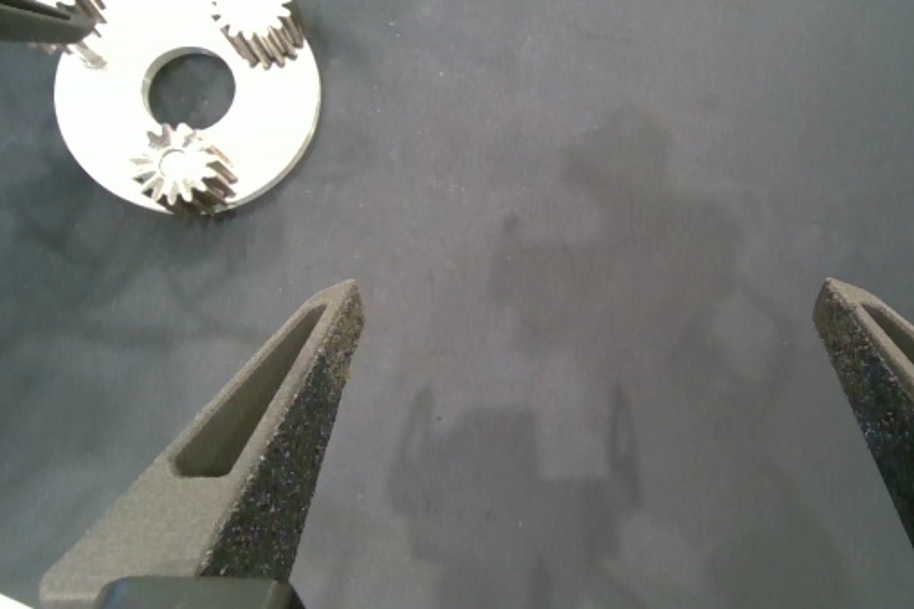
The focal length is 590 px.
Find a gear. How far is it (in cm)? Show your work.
Location: (184, 173)
Opposite edges: (150, 147), (226, 202)
Apparent size = √((226 - 150)² + (202 - 147)²) = 94 px
Real size ≈ 4.6 cm
Distance = focal length · real size / apparent size = 590 · 4.6 / 94 = 28.9 cm
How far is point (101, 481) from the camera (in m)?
0.299
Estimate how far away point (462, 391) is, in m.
0.318
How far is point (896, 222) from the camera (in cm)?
34.8
